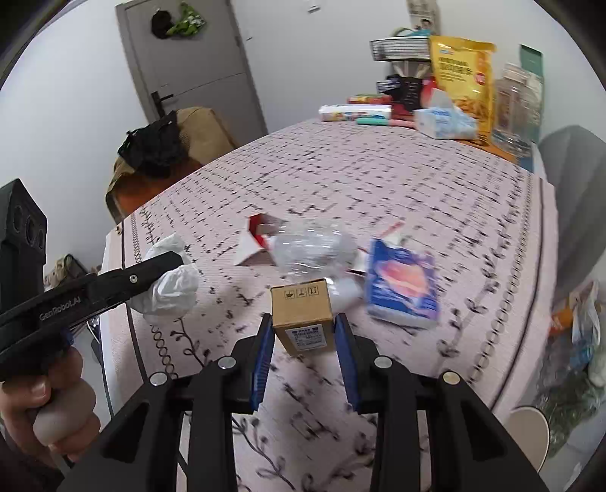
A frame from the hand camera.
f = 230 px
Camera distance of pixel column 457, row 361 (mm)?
Maybe 127mm.

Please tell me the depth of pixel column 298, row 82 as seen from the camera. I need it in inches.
Looks like 46.6in.

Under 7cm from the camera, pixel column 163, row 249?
No

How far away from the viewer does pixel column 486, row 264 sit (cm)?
17.3cm from the camera.

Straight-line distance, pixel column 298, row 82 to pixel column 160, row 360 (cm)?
About 160.3cm.

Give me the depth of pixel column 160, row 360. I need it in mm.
Looks like 171mm.

